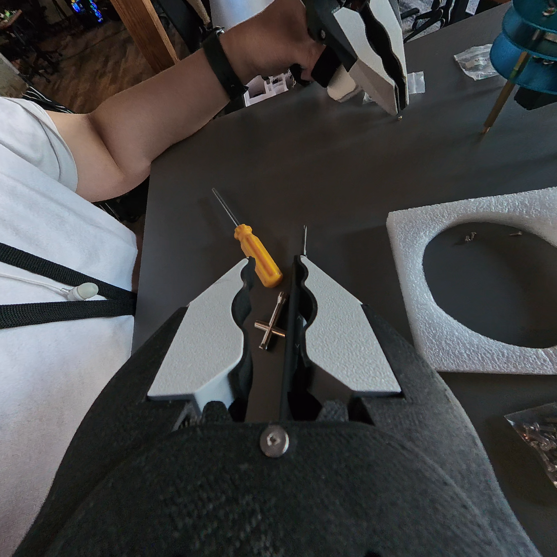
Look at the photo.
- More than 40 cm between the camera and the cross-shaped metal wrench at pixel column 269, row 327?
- no
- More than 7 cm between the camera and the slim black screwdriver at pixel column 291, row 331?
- yes
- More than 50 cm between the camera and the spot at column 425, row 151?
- no
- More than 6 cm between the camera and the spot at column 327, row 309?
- yes
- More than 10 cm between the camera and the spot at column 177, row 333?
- no
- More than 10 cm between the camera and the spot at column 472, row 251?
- yes
